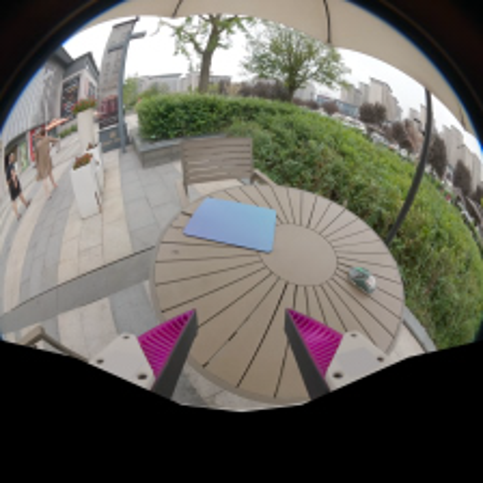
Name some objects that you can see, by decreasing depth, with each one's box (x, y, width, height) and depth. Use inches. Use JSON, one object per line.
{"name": "white planter", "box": [86, 144, 18, 48], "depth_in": 75.4}
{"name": "wooden slatted chair", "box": [177, 138, 99, 69], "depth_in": 43.2}
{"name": "blue rectangular mat", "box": [183, 198, 93, 54], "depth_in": 23.0}

